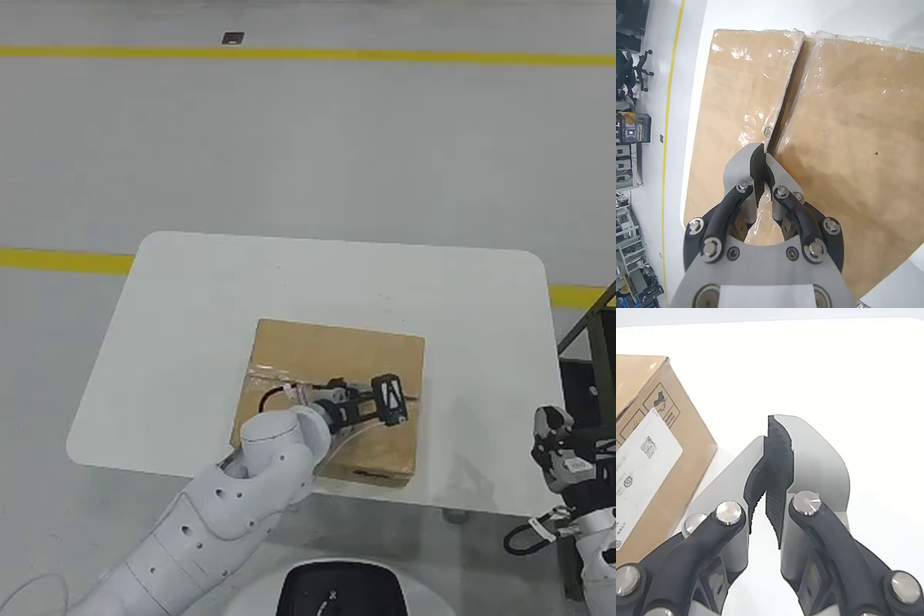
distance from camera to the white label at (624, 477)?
roughly 280 mm
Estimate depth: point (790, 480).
roughly 104 mm
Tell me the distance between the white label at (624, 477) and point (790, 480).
roughly 233 mm
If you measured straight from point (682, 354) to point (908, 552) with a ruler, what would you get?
roughly 533 mm
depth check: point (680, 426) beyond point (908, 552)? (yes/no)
yes
